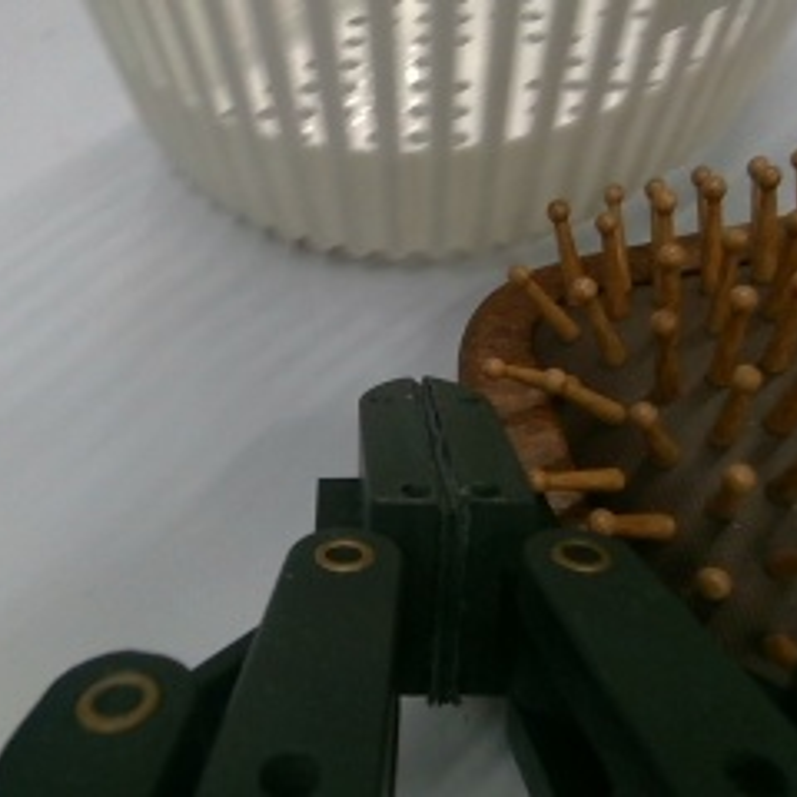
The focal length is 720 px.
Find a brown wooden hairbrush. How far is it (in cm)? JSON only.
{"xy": [778, 469], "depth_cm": 9.4}
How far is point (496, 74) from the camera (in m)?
0.10
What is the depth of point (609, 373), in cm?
10.1
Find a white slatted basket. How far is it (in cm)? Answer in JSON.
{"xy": [383, 124], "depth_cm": 10.6}
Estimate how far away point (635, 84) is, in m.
0.10
